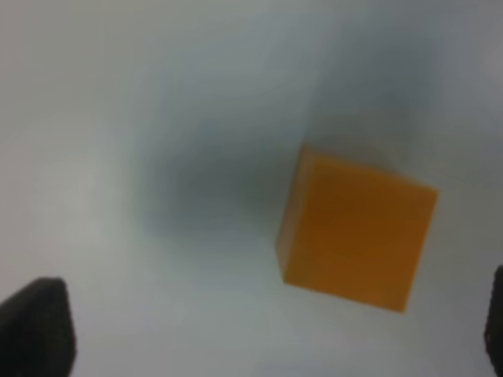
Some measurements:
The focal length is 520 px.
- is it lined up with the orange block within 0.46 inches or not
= no
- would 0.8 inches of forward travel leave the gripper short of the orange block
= yes
